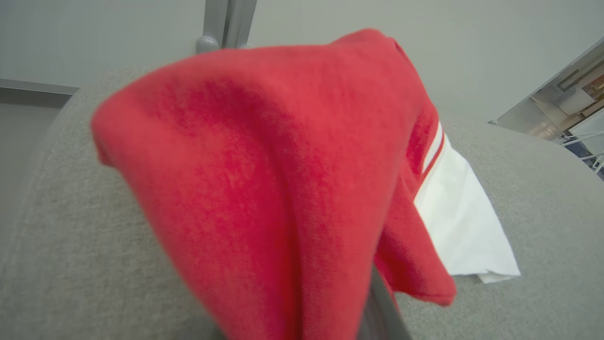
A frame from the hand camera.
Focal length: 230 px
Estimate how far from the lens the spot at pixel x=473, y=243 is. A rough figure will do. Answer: 16 cm or so.
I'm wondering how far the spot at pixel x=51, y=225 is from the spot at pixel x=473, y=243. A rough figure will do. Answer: That's roughly 24 cm.
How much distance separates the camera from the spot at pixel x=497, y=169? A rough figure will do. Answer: Its depth is about 26 cm.
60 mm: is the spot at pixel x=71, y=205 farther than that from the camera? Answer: yes
